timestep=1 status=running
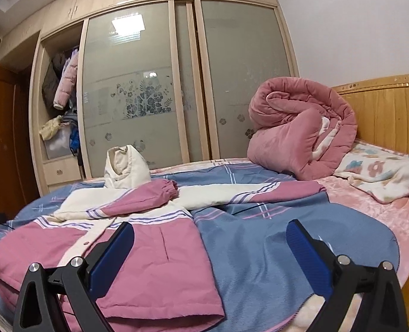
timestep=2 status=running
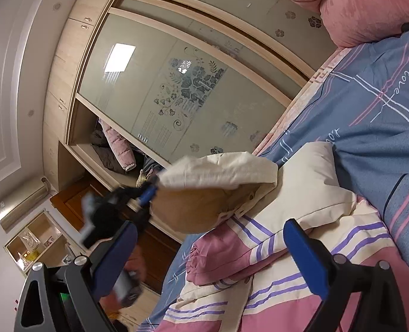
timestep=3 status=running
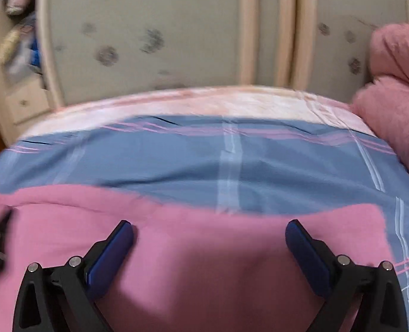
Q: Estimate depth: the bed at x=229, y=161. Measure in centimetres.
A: 26.6
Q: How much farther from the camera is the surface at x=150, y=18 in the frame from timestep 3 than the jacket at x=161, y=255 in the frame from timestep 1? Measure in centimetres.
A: 15.3
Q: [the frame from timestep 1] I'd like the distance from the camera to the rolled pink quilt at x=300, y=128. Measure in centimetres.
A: 72.8
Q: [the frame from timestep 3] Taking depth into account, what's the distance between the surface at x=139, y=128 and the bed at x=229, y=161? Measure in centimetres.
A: 19.2
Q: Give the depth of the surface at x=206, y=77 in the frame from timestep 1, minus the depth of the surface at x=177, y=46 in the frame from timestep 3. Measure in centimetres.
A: 73.7
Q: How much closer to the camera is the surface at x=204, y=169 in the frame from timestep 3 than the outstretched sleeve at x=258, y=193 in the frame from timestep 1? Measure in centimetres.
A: 24.1
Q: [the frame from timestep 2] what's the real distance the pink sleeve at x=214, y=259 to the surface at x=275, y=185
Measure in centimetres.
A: 18.1
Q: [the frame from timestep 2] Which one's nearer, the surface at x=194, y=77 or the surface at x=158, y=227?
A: surface at x=194, y=77
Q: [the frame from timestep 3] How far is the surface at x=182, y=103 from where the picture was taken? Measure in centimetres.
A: 47.0
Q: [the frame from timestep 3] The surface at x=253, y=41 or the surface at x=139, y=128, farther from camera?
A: surface at x=253, y=41
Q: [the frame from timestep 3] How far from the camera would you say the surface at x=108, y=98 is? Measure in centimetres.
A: 60.8
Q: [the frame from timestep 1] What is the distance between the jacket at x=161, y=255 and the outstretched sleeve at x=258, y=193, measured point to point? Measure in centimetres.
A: 32.2
